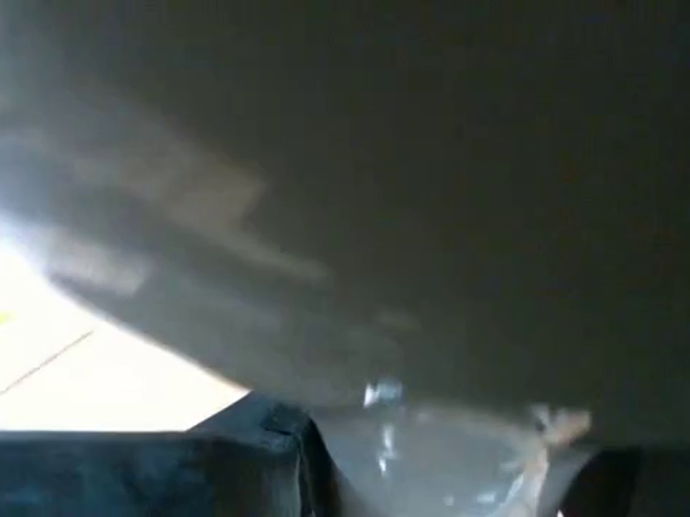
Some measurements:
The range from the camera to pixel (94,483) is 0.04 m.
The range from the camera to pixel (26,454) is 0.04 m.
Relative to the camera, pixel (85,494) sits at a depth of 0.04 m.
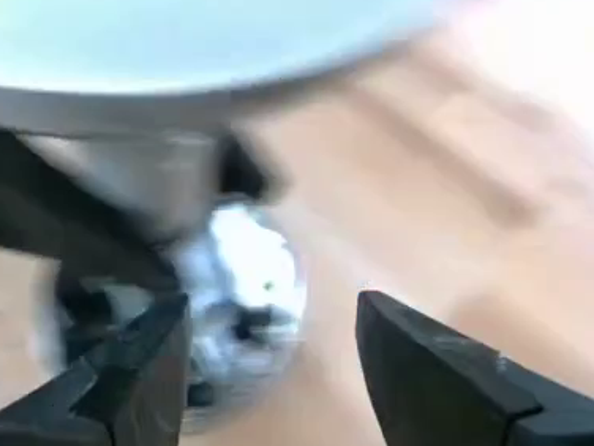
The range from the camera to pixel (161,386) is 0.07 m.
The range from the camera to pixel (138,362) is 0.07 m.
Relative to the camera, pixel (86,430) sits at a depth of 0.05 m.
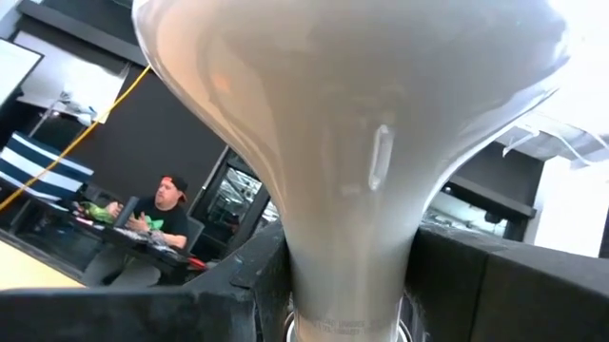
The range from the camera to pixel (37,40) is 3.48 m.
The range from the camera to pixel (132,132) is 2.97 m.
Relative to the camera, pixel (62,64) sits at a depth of 3.47 m.
